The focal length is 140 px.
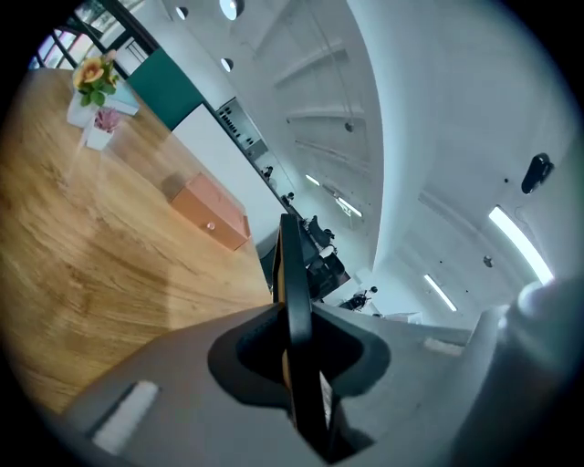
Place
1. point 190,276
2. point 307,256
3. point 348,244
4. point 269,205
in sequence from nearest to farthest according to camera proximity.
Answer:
point 190,276 < point 269,205 < point 307,256 < point 348,244

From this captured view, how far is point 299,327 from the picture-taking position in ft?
0.261

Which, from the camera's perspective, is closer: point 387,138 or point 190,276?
point 190,276

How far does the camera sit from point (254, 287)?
16.03 inches

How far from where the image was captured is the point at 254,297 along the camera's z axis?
37.2 cm

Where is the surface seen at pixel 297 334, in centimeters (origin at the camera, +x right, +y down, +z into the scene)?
(0.2, 6.4, 7.7)

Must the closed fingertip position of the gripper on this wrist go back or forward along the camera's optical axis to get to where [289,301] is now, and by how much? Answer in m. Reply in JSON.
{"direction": "back", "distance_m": 0.020}

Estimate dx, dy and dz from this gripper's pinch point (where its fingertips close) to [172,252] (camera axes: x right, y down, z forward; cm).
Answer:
(-24.1, -2.0, 10.4)

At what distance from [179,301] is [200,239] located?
18.0 cm

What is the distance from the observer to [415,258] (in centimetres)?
316.4

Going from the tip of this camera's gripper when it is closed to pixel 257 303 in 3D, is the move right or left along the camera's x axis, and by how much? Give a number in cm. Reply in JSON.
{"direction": "left", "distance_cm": 11.1}

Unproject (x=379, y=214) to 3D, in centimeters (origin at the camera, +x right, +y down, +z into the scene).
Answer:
(134.0, -31.1, 194.2)

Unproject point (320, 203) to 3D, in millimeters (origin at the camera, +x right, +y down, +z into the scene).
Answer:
(1158, -1306, 5681)

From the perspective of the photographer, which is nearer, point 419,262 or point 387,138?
point 387,138

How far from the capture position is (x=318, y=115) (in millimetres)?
3087

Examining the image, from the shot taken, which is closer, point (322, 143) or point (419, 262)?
point (419, 262)

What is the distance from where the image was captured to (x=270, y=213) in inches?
39.72

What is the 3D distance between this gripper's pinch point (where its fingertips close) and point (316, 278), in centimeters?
163.6

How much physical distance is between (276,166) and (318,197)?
7.568ft

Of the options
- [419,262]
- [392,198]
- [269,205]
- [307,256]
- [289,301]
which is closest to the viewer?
[289,301]

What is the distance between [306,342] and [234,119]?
6.954 m

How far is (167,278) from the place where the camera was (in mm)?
177

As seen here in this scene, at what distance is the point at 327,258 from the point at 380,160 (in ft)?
4.191

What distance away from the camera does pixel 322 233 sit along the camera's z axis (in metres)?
1.269

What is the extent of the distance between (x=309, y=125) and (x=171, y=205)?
5011mm

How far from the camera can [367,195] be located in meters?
3.817

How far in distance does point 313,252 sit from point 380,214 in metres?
1.354
